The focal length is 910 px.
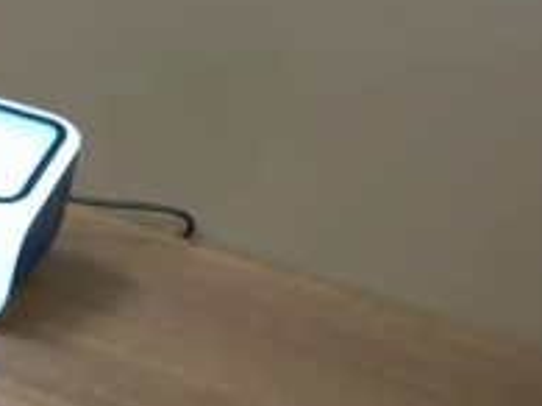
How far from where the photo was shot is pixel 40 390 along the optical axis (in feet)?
1.419

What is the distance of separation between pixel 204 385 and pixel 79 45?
262mm

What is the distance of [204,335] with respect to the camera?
52.7cm

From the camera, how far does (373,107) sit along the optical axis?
60.0 cm

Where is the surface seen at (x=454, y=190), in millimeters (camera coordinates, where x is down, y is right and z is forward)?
(-7, 115, 611)

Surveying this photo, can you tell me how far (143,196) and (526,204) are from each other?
0.836 ft

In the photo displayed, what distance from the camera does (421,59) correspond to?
1.923 ft

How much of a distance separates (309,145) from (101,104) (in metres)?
0.146

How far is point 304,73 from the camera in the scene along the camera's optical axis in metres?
0.598

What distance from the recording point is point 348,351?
55.8 centimetres

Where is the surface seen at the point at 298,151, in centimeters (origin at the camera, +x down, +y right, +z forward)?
(-3.4, 1.6, 61.6)

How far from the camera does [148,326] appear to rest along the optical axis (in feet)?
1.695

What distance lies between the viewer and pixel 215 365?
49.9 centimetres

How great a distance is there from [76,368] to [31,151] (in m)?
0.131

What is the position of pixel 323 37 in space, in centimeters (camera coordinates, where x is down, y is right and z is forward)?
(-10.5, 3.1, 58.9)

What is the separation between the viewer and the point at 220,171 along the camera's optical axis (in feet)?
2.058
